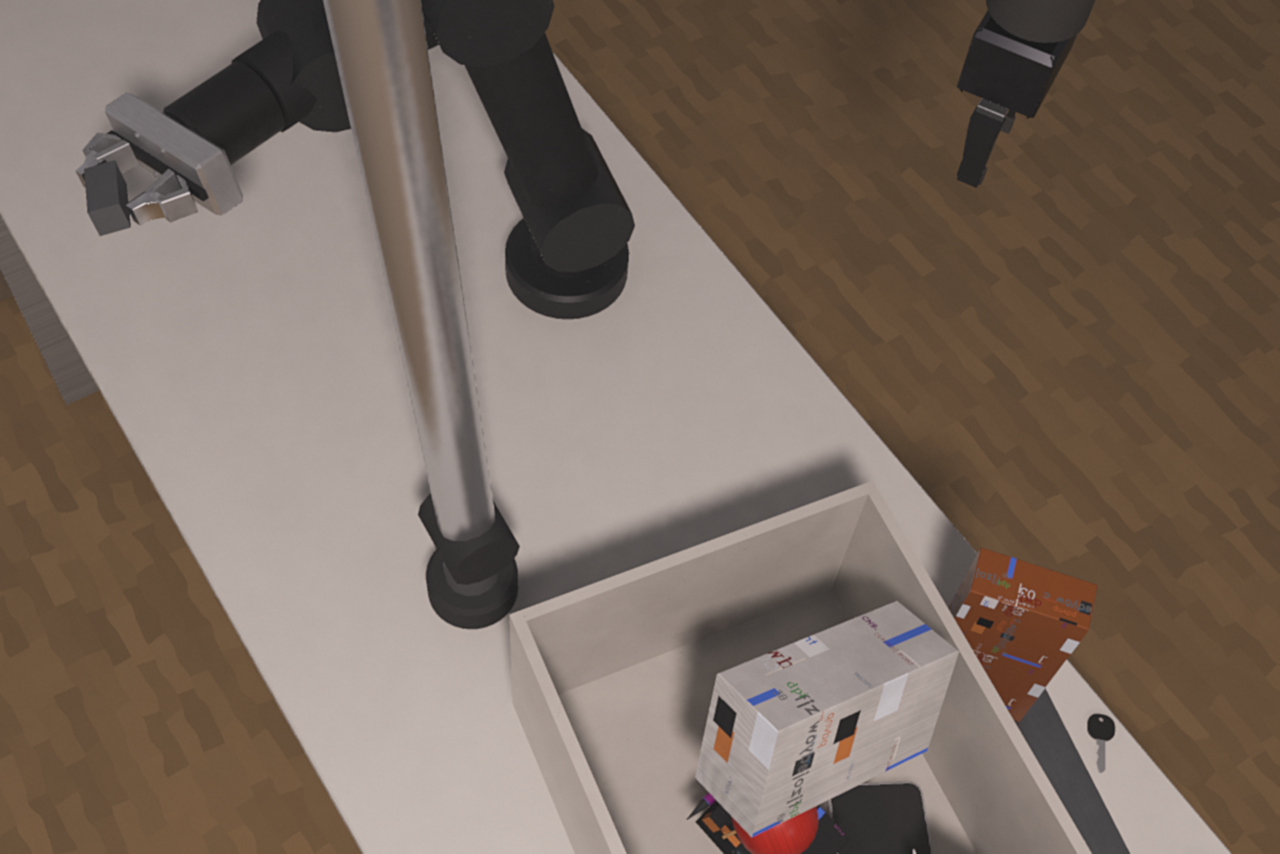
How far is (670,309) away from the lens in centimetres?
145.7

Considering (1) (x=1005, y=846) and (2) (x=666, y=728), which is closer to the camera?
(1) (x=1005, y=846)

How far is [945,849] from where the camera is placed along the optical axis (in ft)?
3.913

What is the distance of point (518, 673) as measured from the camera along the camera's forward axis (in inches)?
45.20

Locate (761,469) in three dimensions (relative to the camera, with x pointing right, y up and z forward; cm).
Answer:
(11.0, -3.8, 136.9)

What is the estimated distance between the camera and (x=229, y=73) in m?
1.191

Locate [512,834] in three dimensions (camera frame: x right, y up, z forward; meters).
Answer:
(-0.099, -0.317, 1.181)

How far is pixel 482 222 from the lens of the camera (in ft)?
4.920

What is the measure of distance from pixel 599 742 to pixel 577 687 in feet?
0.165

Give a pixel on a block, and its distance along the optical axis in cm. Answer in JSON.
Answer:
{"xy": [107, 198], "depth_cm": 114.0}

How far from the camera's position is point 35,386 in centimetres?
219.9

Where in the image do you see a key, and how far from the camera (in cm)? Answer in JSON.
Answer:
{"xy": [1101, 735], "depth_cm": 125.1}

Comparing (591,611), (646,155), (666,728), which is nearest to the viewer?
(591,611)

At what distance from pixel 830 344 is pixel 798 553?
1153 mm

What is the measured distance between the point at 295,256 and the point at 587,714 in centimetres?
54.3

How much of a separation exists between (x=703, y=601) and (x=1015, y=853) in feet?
0.984

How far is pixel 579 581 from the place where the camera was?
1.299m

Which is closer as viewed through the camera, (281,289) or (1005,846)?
(1005,846)

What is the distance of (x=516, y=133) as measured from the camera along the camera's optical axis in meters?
1.237
